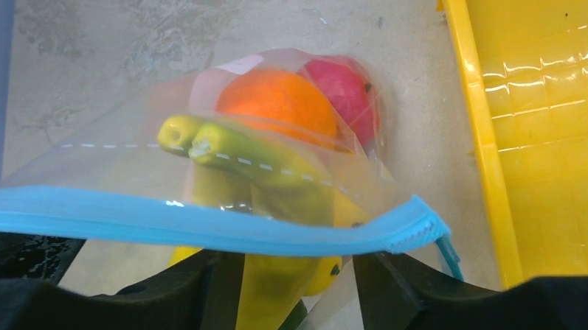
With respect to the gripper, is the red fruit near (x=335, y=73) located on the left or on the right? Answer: That's right.
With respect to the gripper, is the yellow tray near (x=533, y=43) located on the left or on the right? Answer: That's right.
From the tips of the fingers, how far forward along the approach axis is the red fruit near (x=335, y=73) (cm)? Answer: Estimated 11.9 cm.
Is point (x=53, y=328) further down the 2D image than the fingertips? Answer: Yes.
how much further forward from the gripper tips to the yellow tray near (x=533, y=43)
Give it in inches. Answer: 6.7 in.
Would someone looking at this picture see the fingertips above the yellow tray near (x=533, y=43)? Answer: No.
